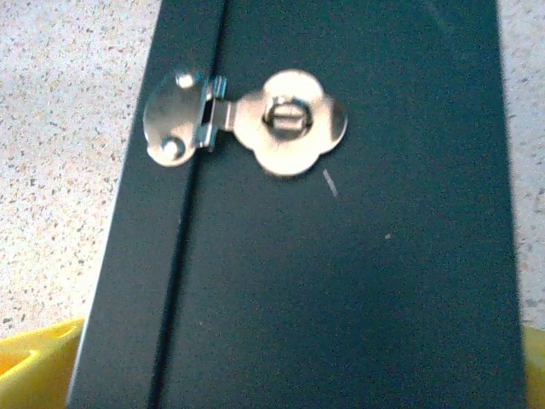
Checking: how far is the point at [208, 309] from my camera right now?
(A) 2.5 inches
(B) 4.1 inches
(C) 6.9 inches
A
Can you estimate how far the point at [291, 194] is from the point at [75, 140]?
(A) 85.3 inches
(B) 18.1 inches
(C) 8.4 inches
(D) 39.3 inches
C
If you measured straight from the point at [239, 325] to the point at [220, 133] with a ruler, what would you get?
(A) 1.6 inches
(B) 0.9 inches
A
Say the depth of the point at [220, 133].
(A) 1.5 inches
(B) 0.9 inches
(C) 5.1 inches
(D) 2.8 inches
D
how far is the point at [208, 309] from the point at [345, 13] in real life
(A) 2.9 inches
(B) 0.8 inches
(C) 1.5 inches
A
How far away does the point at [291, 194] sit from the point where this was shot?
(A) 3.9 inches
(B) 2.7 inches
B
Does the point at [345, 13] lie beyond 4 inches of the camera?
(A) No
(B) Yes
A
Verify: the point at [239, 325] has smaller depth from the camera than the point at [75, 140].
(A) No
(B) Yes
B
